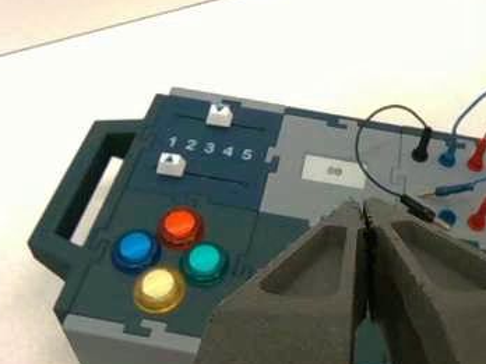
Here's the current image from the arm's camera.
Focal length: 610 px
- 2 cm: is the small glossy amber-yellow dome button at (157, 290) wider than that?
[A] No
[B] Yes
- [B] Yes
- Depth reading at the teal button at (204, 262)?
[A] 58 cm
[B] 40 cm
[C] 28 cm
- [B] 40 cm
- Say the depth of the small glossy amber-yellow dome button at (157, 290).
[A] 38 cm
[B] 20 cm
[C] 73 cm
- [A] 38 cm
